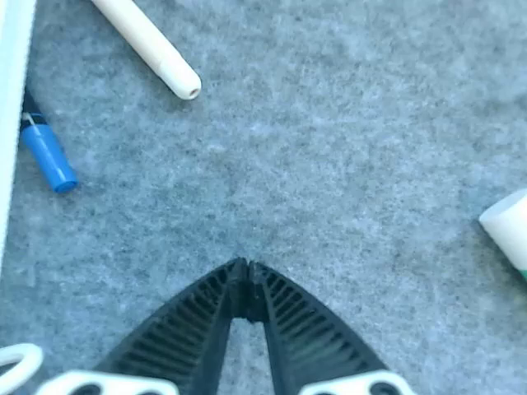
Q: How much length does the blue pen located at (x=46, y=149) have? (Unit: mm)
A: 34 millimetres
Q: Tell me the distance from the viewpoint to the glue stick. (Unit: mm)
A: 127 millimetres
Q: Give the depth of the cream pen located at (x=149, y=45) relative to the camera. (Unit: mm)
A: 140 millimetres
